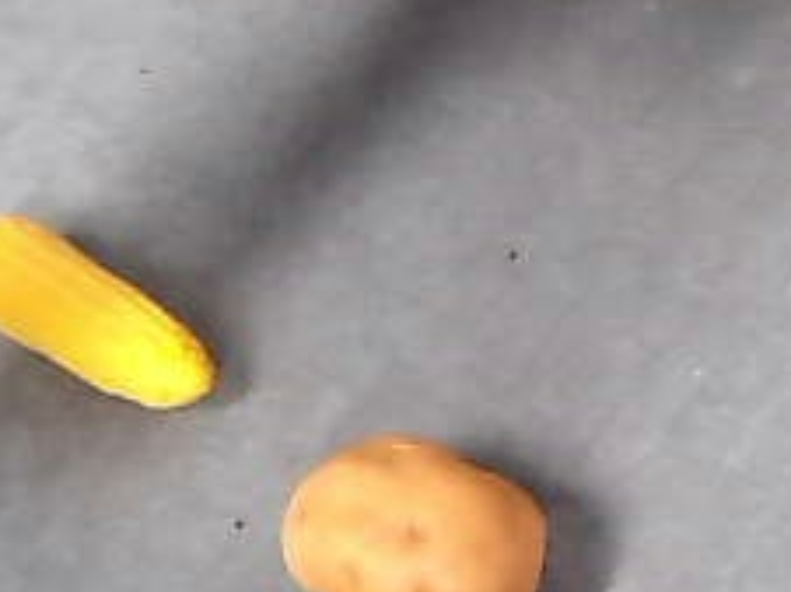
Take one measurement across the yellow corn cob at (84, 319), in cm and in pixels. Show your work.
Real size ≈ 4.1 cm
Edges: (59, 365), (113, 271)
Size in pixels = √((113 − 59)² + (365 − 271)²) = 108 px
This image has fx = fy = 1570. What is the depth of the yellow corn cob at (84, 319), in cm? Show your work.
Depth = focal length × real size / size in pixels = 1570 × 4.1 / 108 = 59.6 cm
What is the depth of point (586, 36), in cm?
60.4
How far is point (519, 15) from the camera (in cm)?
62.1
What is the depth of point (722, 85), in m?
0.572
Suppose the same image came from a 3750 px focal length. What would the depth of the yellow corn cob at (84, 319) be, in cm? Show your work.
Depth = focal length × real size / size in pixels = 3750 × 4.1 / 108 = 142.4 cm
